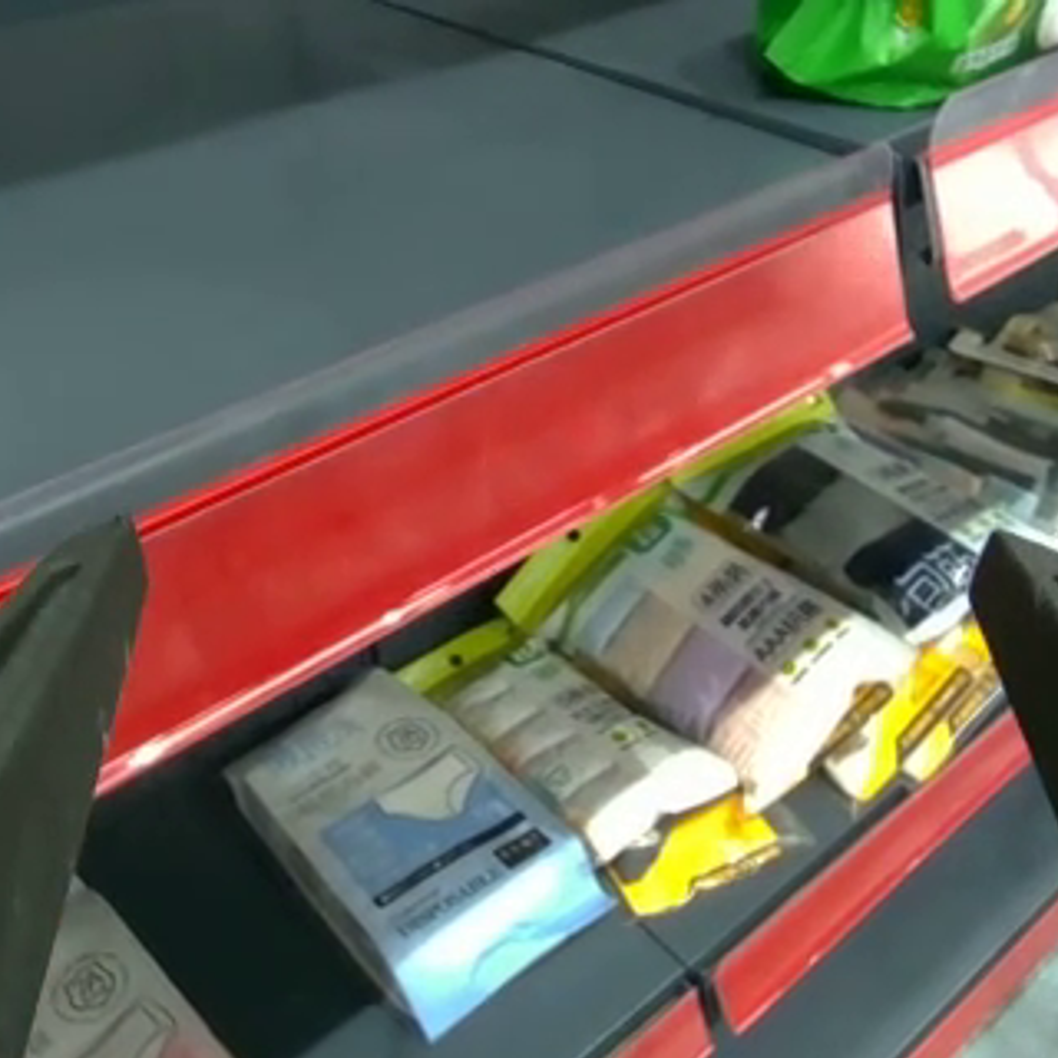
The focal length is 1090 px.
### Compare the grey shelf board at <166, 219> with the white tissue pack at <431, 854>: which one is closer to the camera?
The grey shelf board

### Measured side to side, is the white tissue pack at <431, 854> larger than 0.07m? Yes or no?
Yes

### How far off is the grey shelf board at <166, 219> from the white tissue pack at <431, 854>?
0.375m

